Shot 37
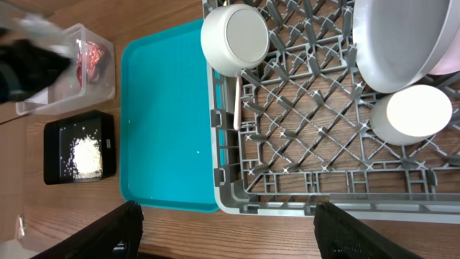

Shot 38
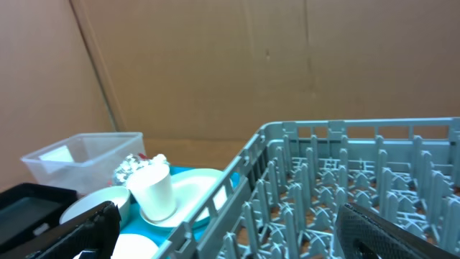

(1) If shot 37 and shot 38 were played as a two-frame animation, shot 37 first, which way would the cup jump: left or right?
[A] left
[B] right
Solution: [A]
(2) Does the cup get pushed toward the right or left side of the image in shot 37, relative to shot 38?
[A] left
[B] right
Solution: [B]
